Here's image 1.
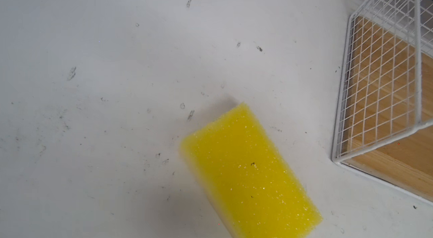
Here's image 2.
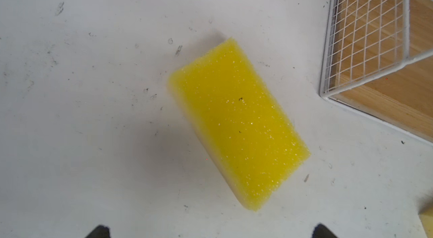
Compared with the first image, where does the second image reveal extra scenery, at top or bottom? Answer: Bottom
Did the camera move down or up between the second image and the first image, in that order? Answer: Up
